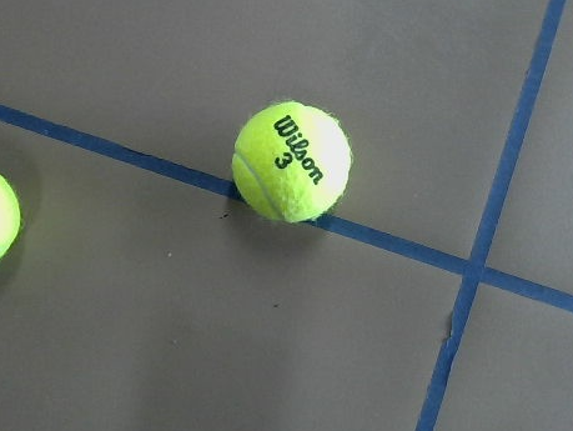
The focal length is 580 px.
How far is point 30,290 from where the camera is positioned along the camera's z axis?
1.227ft

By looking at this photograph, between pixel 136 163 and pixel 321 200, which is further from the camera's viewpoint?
pixel 136 163

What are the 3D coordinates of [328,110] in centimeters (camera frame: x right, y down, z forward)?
(2.7, -6.8, 36.9)

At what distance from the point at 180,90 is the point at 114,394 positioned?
197 millimetres

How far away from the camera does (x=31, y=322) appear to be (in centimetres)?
37.3

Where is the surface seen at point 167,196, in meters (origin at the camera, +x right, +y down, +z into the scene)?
(-0.076, -0.012, 0.372)

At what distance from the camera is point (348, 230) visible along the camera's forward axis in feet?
1.192

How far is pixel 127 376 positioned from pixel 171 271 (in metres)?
0.070

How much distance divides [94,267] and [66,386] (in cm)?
7.5

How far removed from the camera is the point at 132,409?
36.6cm

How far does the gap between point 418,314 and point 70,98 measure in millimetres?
264

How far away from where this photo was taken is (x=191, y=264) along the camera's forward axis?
369 millimetres

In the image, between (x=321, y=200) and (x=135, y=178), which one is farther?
(x=135, y=178)

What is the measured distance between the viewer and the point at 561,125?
361 mm

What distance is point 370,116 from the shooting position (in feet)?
1.205

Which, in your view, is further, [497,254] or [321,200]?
[497,254]

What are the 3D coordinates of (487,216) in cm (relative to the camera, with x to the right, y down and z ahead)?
(12.6, 0.1, 36.0)

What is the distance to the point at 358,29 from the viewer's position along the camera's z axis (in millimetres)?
371

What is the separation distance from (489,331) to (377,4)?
8.66 inches

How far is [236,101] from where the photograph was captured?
373 mm

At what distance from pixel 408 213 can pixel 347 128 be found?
6.6 cm
